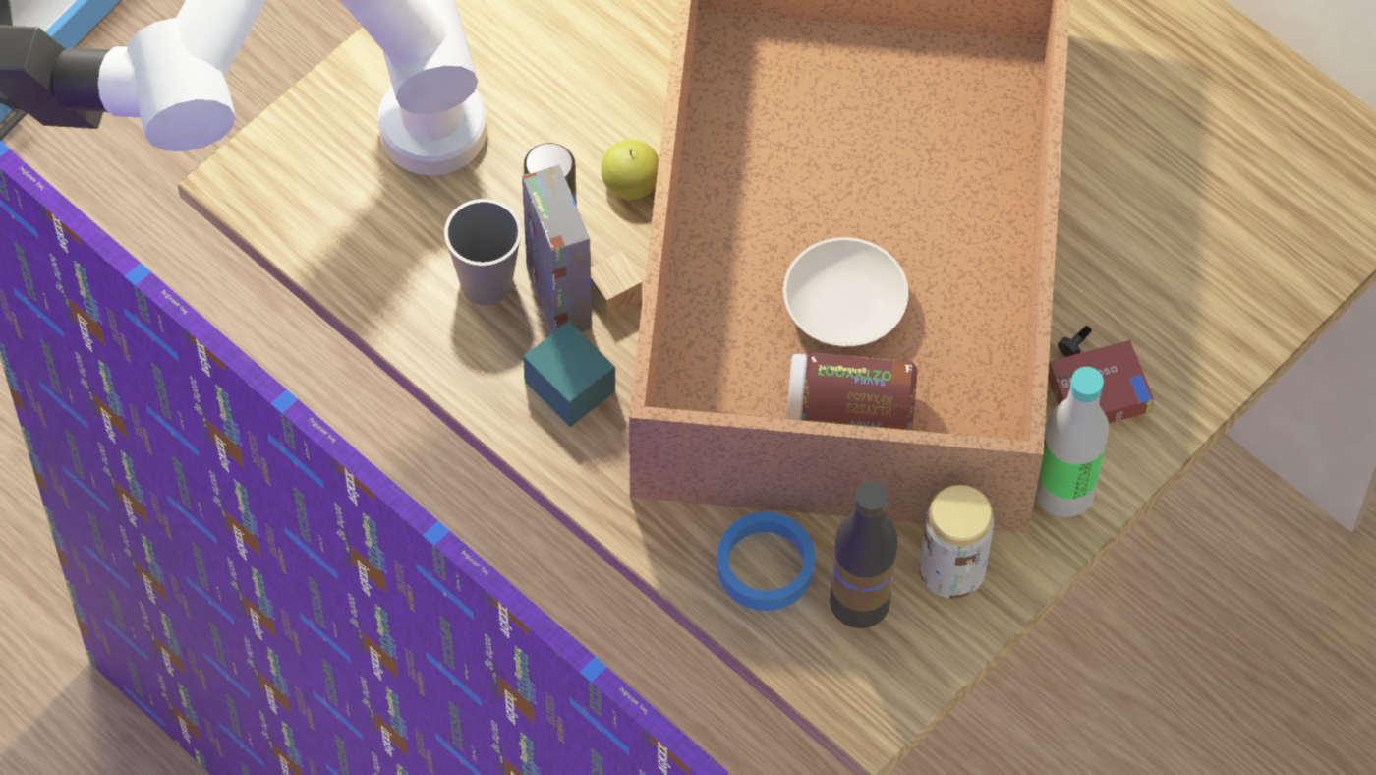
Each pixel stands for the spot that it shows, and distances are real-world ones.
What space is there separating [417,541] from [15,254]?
575mm

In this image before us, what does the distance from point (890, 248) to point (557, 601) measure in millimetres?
899

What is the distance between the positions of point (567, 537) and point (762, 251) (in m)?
0.855

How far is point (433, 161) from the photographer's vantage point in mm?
4149

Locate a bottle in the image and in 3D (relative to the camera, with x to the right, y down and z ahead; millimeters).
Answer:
[1073, 447], at (374, 59, 3870)

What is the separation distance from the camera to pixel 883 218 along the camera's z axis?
4.155 metres

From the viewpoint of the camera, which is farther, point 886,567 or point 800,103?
point 800,103

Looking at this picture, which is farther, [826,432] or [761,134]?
[761,134]

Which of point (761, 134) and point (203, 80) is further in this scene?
point (761, 134)

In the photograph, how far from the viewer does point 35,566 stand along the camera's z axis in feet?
15.969

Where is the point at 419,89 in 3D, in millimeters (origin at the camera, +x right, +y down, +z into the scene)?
(-272, -302, 4039)

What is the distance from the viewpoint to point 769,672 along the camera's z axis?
12.832 ft

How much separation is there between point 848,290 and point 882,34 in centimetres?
32.0

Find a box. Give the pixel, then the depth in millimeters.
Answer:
[569, 374], 4005 millimeters

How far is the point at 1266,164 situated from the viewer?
419.5 cm

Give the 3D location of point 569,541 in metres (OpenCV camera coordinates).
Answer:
(-0.145, 0.188, 4.891)

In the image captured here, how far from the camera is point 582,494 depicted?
4002 mm

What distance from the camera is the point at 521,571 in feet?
15.980

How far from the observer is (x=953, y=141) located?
4.201 metres
